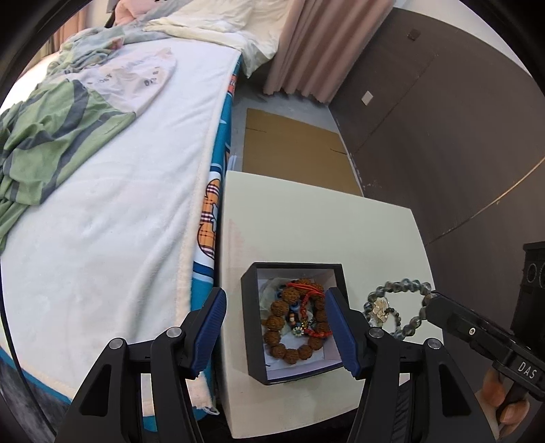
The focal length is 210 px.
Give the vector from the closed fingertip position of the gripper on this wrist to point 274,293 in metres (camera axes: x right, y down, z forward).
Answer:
(0.001, 0.026, 0.089)

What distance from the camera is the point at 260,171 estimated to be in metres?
0.943

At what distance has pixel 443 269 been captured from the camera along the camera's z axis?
1.997 feet

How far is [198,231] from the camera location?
0.835ft

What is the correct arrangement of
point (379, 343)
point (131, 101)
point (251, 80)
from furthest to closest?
1. point (251, 80)
2. point (131, 101)
3. point (379, 343)

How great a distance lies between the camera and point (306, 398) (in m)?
0.197

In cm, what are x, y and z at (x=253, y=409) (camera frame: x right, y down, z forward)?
(-2.3, 19.2, 17.5)

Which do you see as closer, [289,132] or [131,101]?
[131,101]

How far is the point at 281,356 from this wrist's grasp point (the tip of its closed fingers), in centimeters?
12.0

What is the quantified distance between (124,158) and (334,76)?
1607mm

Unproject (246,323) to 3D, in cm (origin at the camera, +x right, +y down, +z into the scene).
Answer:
(-2.9, 9.2, 20.7)

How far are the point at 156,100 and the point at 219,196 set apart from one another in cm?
29.2

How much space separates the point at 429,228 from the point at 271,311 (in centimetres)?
82.1

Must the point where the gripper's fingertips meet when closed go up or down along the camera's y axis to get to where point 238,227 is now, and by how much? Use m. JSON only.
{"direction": "up", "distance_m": 0.047}

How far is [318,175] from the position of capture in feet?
3.499

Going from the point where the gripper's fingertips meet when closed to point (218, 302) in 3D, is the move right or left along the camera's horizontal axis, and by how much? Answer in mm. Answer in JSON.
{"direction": "left", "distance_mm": 29}

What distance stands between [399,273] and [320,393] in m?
0.255

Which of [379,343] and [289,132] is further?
[289,132]

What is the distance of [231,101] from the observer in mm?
439

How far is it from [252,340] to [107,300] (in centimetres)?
16.7

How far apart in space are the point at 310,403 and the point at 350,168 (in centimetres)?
126.6

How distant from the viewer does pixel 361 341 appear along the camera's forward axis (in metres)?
0.071

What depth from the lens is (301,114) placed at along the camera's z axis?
4.350 feet

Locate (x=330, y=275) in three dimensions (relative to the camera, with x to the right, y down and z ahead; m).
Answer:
(0.064, 0.043, 0.228)

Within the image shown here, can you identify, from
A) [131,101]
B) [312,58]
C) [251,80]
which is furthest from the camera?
[251,80]

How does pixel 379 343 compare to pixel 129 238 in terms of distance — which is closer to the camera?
pixel 379 343

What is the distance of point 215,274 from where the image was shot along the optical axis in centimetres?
26.1
